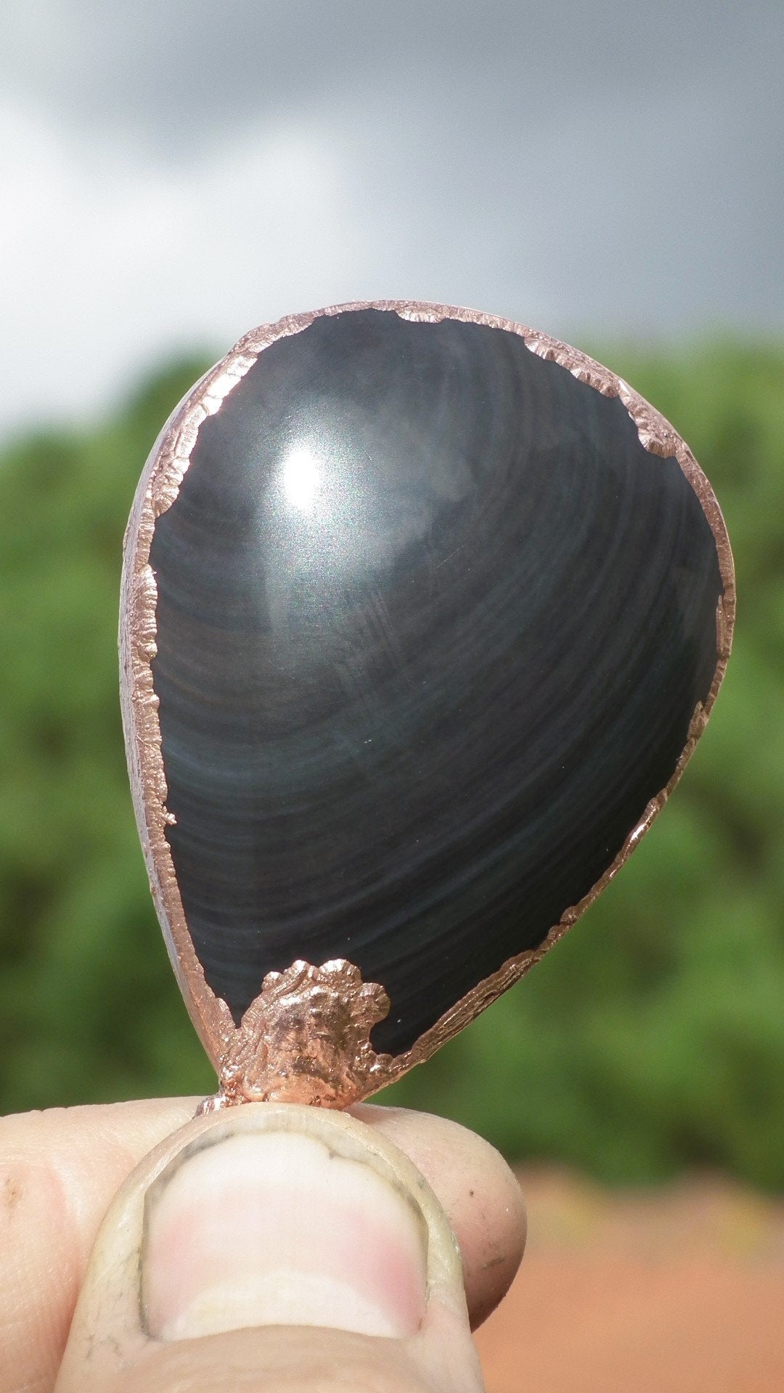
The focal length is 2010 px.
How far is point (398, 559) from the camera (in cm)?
11.1
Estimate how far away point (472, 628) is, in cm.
11.1
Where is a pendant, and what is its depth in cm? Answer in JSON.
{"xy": [405, 675], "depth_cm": 11.1}
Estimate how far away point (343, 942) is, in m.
0.11
